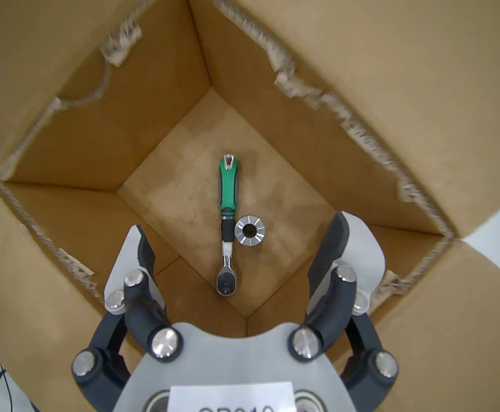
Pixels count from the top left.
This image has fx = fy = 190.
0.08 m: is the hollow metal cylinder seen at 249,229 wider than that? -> no
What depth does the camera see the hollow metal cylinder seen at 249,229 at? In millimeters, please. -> about 251 mm
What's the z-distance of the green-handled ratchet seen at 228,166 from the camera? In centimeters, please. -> about 26.8 cm
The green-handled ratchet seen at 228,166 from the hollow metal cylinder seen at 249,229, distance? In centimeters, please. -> about 9.3 cm
